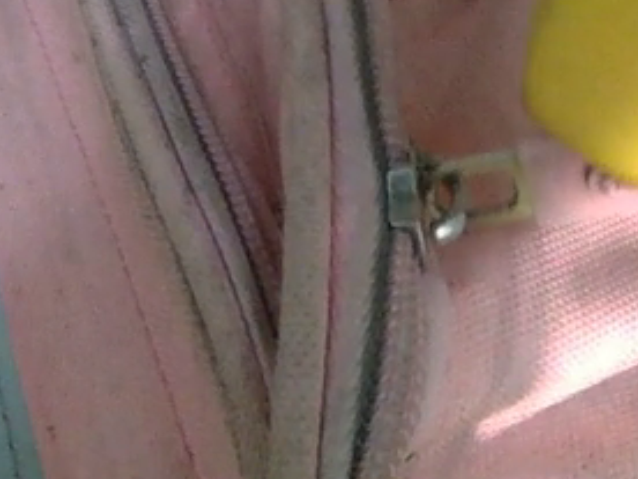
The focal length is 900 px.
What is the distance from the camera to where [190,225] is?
0.338 feet

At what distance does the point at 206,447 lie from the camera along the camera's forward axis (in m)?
0.107

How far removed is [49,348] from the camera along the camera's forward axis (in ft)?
0.401

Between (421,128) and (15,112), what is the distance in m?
0.064

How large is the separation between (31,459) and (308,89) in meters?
0.063

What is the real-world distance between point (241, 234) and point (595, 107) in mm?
43

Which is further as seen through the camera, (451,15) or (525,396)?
(451,15)

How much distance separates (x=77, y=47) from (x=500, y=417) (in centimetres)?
8.5

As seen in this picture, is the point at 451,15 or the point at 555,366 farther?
the point at 451,15

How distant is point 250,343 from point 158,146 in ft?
0.101

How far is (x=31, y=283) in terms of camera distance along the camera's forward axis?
4.99 inches

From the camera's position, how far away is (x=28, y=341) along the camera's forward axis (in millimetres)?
124

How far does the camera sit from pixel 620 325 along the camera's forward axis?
0.103 meters

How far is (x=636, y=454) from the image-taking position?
0.102m

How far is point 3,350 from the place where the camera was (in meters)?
0.125

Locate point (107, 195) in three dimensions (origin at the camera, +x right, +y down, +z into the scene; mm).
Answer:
(-30, -6, 125)

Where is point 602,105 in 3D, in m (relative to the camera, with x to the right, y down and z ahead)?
(0.024, -0.011, 0.077)

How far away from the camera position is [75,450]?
0.116 meters

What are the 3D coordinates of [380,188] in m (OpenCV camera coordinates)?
(0.006, -0.005, 0.088)

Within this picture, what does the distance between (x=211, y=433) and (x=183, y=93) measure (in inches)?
1.71
